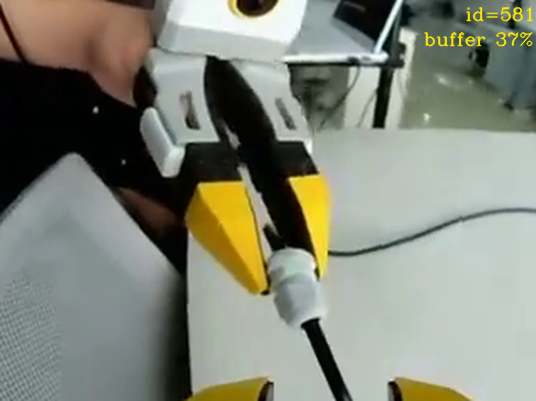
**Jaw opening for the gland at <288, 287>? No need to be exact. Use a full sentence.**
To grasp the gland at <288, 287>, the gripper must open about 17 mm.

